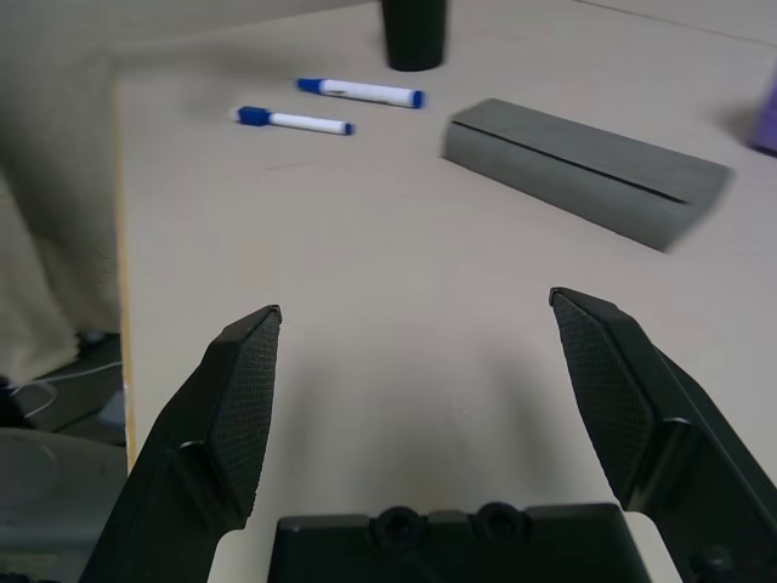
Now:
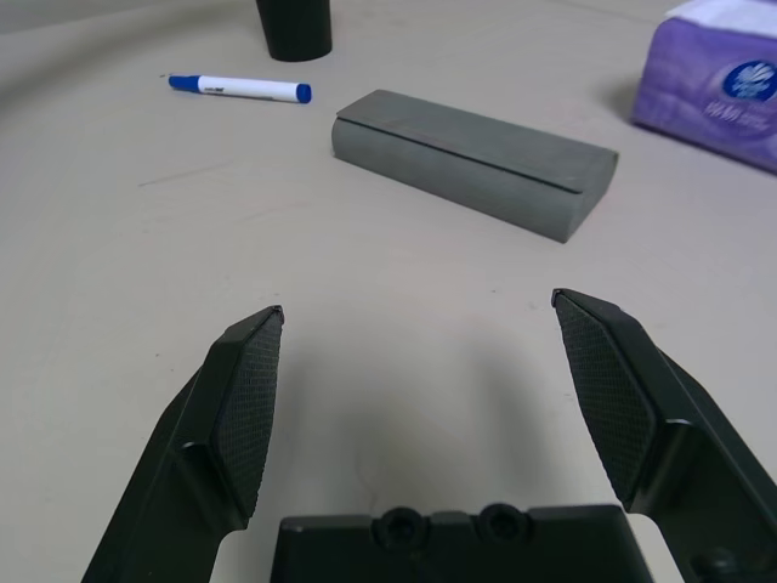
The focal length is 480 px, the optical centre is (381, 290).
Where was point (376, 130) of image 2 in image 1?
[488, 134]
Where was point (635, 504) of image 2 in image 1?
on the gripper
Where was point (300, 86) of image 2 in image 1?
[415, 93]
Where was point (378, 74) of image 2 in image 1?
[489, 86]
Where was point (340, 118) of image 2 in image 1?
[453, 121]
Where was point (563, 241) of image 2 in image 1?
[664, 249]
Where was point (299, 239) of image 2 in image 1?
[407, 227]
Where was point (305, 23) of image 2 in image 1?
[424, 36]
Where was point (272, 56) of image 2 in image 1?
[389, 65]
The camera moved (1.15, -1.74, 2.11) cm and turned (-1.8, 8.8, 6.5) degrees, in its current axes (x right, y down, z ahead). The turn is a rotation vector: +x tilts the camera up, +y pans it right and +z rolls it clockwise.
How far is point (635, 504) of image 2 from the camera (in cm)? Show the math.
In image 1: it moves with the camera, so can't triangulate
Depth by eye: about 8.8 cm
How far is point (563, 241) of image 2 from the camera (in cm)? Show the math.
In image 1: (664, 249)
Lens distortion: small
With the camera's turn undone = (664, 249) rotated by (1.8, -8.8, -6.5) degrees = (567, 212)
Parallax in y = 212 - 241 = -29 px
Pixels from centre = 212 - 290 = -78 px
Depth = (focal length * move down - pixels from centre * move ahead) / parallax = (480 * (-1.74) - (-78) * 2.11) / (-29) = (-835.2 - (-164.58)) / (-29) = -670.62 / (-29) = 23.1 cm
